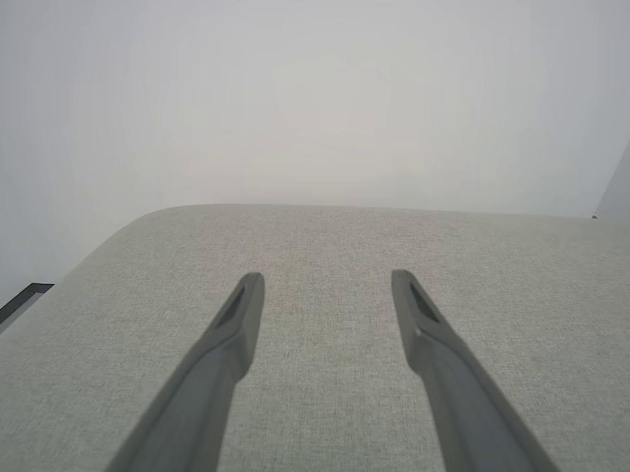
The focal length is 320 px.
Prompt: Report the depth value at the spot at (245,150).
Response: 66.3 cm

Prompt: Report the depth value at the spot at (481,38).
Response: 53.6 cm

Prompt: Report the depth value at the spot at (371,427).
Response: 19.1 cm

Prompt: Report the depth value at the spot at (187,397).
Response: 6.4 cm

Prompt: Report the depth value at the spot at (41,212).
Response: 77.0 cm

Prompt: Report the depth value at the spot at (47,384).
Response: 23.0 cm

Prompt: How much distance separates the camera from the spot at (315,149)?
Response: 65.3 cm

